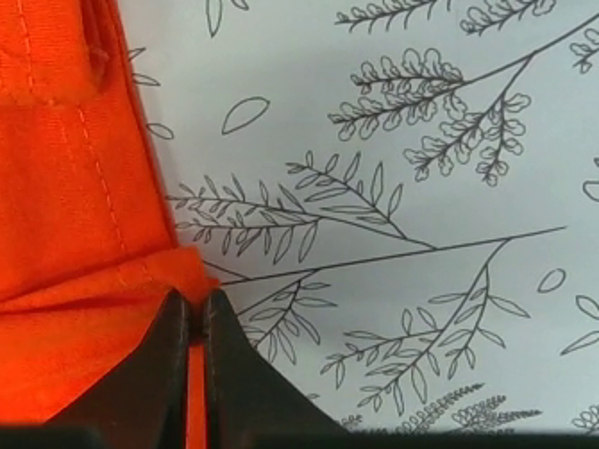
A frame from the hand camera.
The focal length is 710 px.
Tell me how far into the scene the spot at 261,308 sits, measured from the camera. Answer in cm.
Roughly 15.9 centimeters.

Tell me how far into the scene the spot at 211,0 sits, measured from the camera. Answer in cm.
Roughly 13.1 centimeters.

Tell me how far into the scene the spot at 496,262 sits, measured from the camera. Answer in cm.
Roughly 14.8 centimeters.

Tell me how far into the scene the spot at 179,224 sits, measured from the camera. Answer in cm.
Roughly 15.2 centimeters.

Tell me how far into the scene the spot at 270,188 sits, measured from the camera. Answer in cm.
Roughly 14.6 centimeters.

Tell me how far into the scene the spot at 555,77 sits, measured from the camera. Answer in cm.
Roughly 13.1 centimeters.

